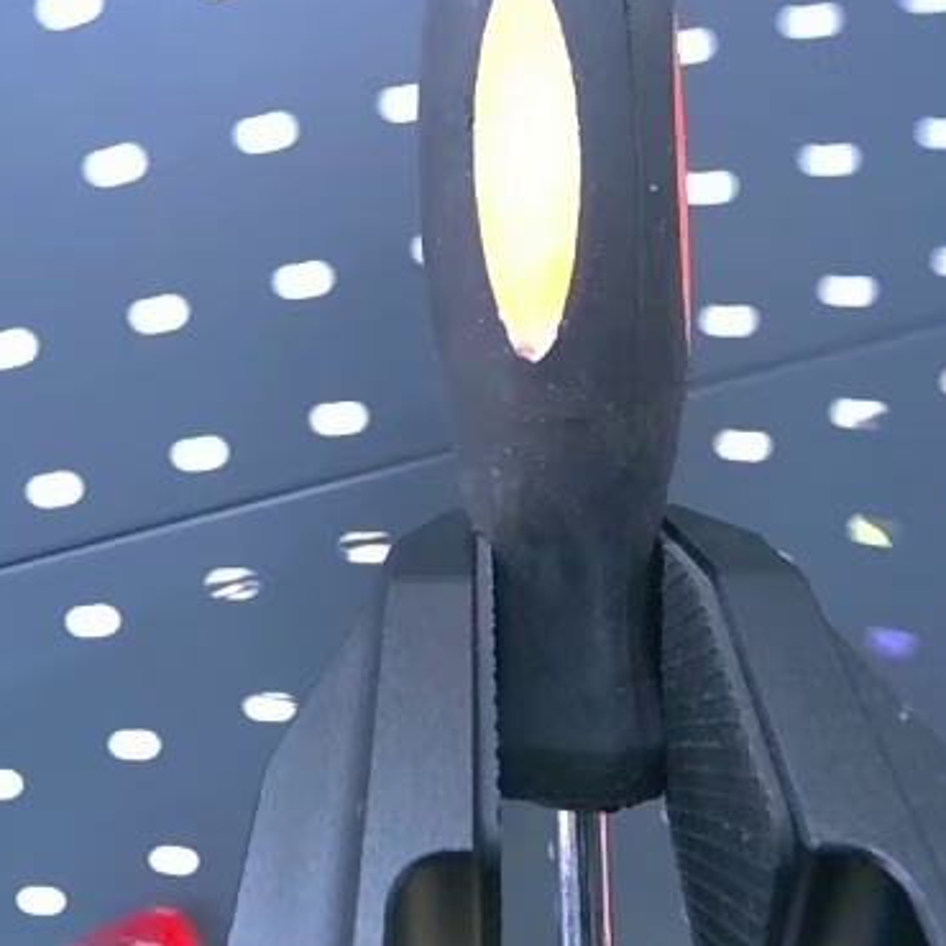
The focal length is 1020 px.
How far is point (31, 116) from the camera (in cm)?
14.4
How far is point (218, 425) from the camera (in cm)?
15.8
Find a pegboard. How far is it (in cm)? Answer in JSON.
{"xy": [49, 328], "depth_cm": 15.1}
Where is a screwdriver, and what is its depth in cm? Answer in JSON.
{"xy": [553, 210], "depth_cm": 8.0}
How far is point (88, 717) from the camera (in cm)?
16.4
